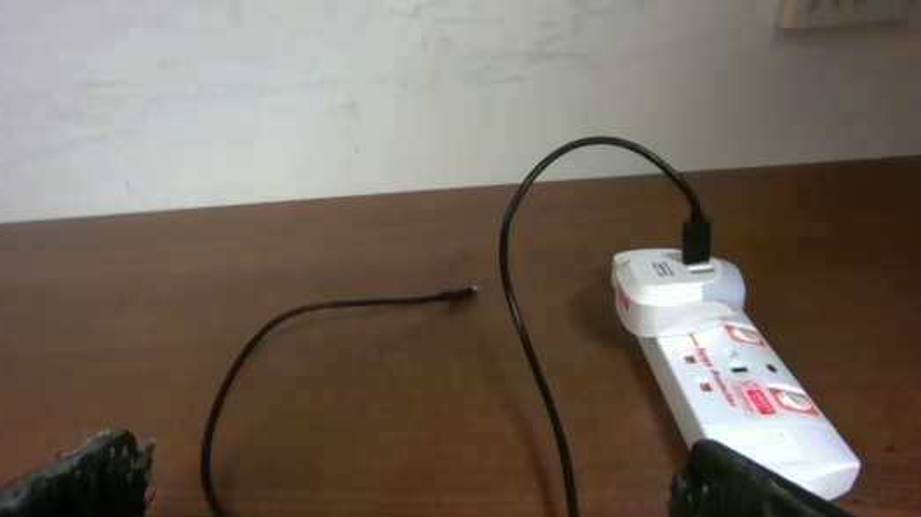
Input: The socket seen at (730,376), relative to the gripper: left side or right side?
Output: right
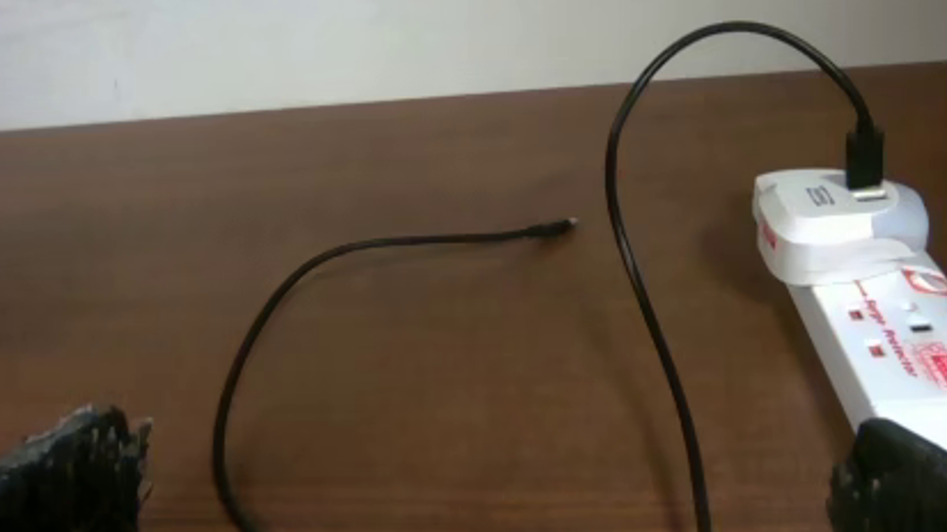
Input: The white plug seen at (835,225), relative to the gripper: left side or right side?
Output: right
